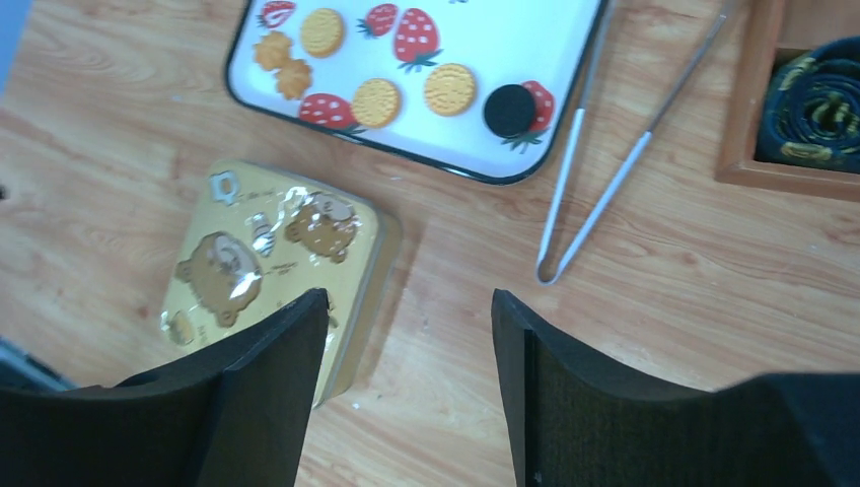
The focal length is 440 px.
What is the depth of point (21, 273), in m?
0.546
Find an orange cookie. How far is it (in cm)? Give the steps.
Position in the image: (374, 100)
Opposite edges: (369, 126), (384, 79)
Size in the image = √((384 − 369)² + (126 − 79)²) = 49 px
Actual size ≈ 4.6 cm
Depth = focal length × actual size ÷ size in the image = 440 × 4.6 ÷ 49 = 41.3 cm
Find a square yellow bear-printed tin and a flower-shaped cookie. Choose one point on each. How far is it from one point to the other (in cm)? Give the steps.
Square yellow bear-printed tin: pixel (285, 237), depth ≈ 37.4 cm
Flower-shaped cookie: pixel (273, 48), depth ≈ 45.7 cm
Gap across the image ≈ 20.5 cm
Depth gap = 45.7 − 37.4 = 8.3 cm
Total distance = √(gap across the image² + depth gap²) = √(20.5² + 8.3²) = 22.1 cm
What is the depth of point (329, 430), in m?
0.417
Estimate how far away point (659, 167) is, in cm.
35.4
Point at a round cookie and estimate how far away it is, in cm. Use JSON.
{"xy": [324, 30], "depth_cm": 43.7}
